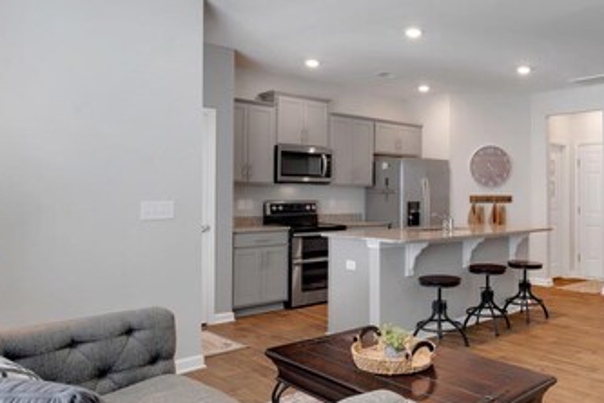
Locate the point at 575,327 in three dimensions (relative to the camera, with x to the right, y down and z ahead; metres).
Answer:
(2.61, 1.21, 4.77)

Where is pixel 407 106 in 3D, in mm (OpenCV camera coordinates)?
(1628, -1454, 8096)

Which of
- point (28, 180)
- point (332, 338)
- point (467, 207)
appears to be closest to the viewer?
point (332, 338)

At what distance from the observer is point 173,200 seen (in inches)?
155

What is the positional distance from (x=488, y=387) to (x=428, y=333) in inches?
110

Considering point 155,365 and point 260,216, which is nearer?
point 155,365

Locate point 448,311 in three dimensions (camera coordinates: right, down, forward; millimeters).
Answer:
(1394, 1035, 4938)

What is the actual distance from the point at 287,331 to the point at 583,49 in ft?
12.8

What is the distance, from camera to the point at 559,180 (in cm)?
759

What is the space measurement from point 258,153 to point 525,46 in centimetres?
306

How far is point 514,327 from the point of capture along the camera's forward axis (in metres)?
4.89

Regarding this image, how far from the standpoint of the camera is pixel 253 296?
19.3 feet

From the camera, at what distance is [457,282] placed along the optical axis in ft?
14.4

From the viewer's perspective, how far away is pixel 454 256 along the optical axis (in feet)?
16.4

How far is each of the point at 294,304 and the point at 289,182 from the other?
4.57ft

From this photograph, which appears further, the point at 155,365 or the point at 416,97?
the point at 416,97

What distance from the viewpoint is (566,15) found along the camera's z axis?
153 inches

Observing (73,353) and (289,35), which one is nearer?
(73,353)

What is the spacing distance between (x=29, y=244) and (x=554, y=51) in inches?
179

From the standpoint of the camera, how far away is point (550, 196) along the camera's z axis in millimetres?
7358

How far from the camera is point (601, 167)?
7451 millimetres

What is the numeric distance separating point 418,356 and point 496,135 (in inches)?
221

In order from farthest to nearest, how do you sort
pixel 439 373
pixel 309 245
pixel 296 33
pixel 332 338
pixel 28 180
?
1. pixel 309 245
2. pixel 296 33
3. pixel 28 180
4. pixel 332 338
5. pixel 439 373
